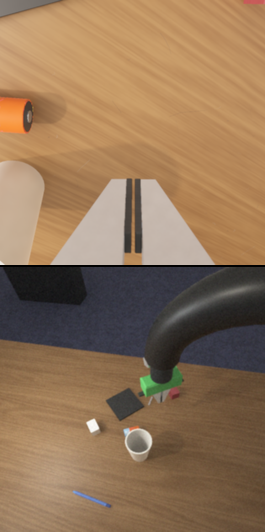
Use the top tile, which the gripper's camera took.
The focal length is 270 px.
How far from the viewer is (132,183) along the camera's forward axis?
0.25 metres

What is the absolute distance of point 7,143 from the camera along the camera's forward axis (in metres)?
0.23

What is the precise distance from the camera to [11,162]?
0.758 feet

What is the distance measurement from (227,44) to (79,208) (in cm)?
19.1

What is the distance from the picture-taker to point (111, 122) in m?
0.22

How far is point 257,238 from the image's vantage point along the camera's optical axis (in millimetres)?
286

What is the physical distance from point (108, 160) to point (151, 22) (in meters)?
0.12

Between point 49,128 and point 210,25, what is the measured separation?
0.481 feet

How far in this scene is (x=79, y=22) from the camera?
7.42 inches

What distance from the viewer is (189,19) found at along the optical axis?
0.19 m

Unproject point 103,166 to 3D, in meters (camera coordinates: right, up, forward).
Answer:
(-0.026, -0.030, 0.240)

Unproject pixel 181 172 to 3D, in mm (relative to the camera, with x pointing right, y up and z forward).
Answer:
(44, -36, 246)

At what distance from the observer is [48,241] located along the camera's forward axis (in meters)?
0.28

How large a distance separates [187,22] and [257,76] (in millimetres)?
69

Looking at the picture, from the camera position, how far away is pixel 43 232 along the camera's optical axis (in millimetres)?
271

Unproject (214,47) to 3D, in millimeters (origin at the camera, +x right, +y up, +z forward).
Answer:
(60, 62, 200)
